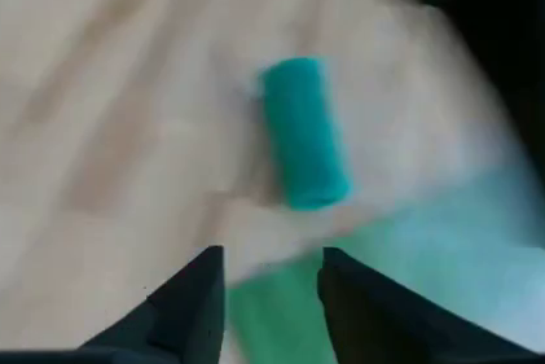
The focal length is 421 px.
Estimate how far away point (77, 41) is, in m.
0.298
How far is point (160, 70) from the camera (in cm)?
31.0
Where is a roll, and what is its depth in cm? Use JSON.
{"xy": [305, 132], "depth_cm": 28.2}
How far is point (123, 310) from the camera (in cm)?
23.8
